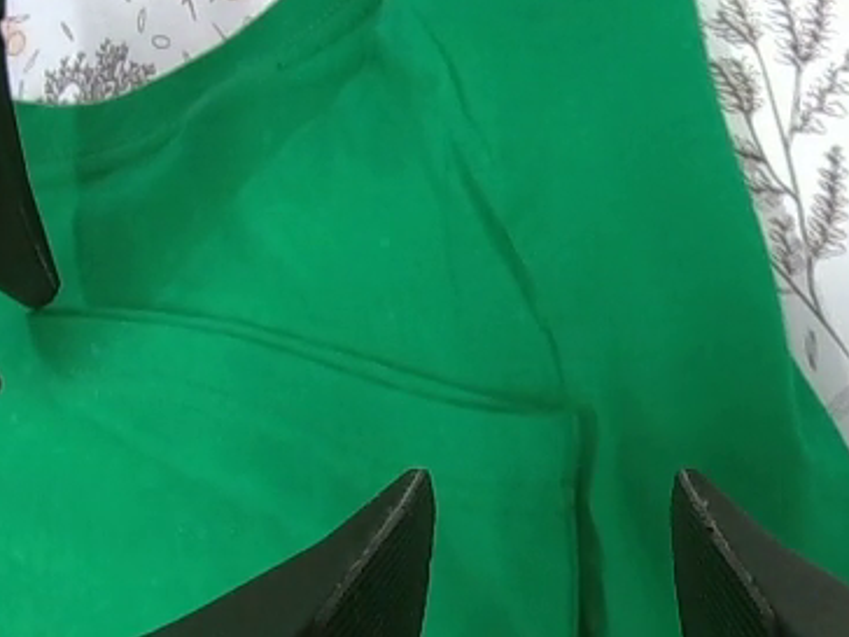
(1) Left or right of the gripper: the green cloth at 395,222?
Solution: left
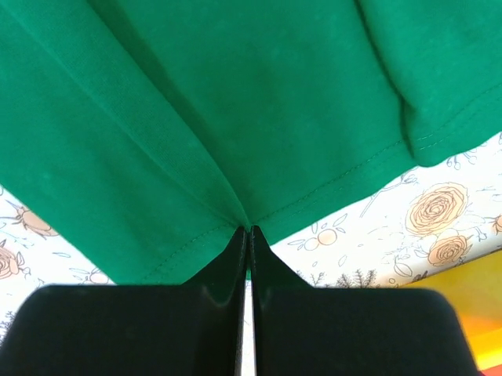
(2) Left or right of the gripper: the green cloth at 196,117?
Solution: left
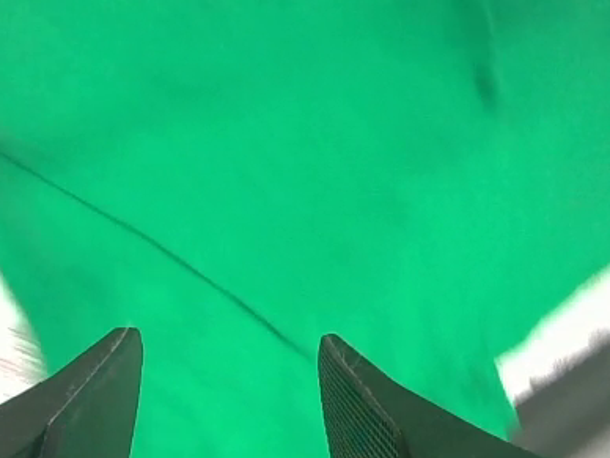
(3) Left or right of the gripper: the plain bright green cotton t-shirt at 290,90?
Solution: right
